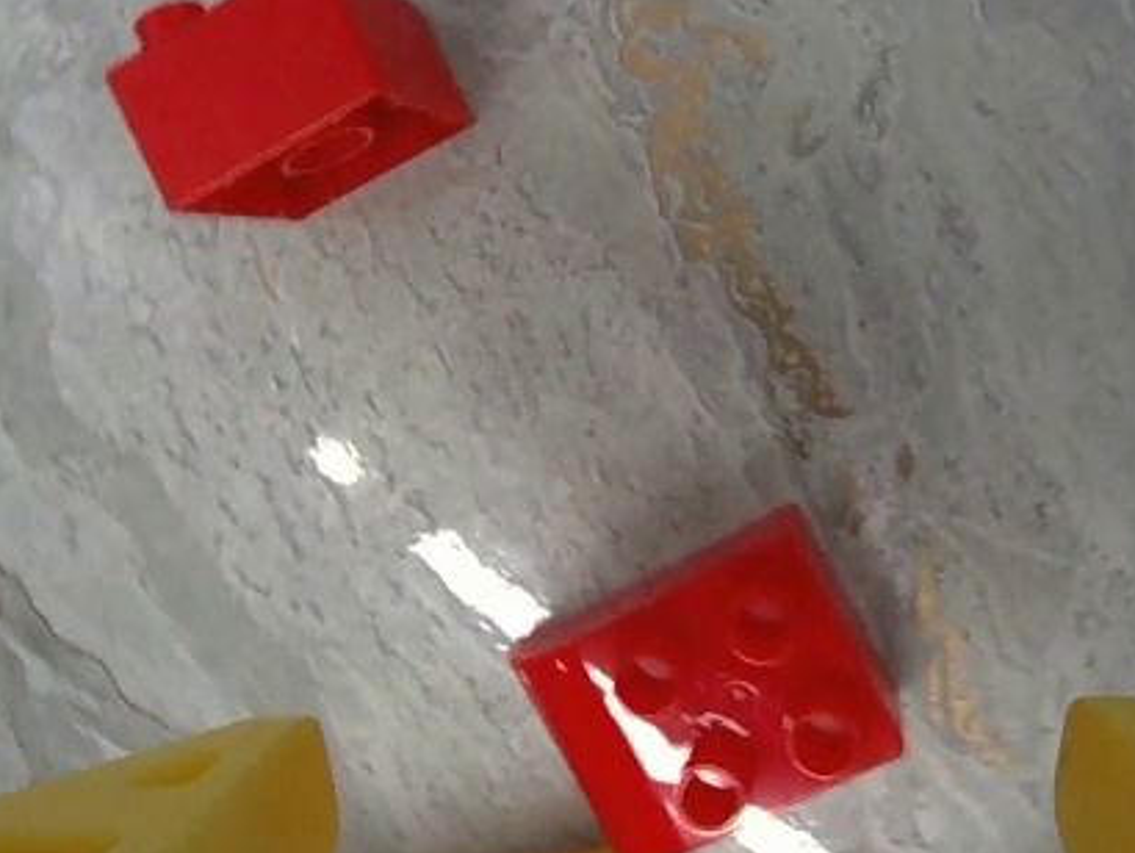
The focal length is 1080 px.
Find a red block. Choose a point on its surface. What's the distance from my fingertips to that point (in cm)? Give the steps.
Where the fingertips would meet: at (694, 759), depth ≈ 9.3 cm
Red block: at (269, 101), depth ≈ 12.6 cm
Ahead = object depth - fingertip depth = 12.6 - 9.3 = 3.3 cm
Right of the fingertips ≈ -4.9 cm
Down from the fingertips ≈ -6.5 cm
Distance = √(ahead² + right² + down²) = √(3.3² + (-4.9)² + (-6.5)²) = 8.8 cm
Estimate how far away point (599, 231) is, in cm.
15.3
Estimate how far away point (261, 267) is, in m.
0.162
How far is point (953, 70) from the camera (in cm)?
14.4
